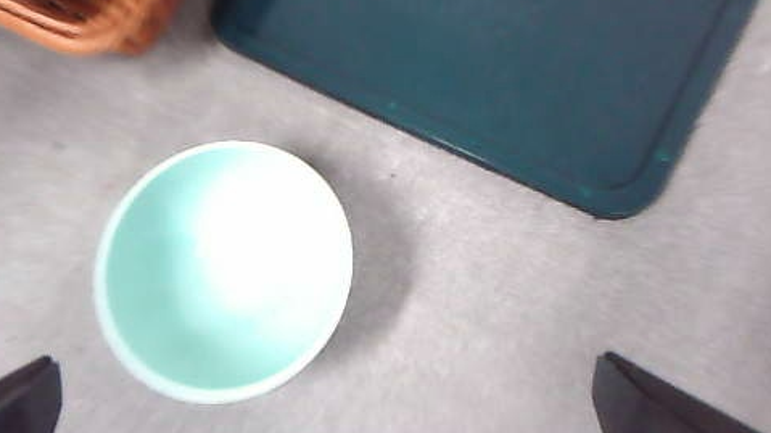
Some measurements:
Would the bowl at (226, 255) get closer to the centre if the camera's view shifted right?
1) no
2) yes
1
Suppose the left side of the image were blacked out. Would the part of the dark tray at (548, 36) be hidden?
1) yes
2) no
2
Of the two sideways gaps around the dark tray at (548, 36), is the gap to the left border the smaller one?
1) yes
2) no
2
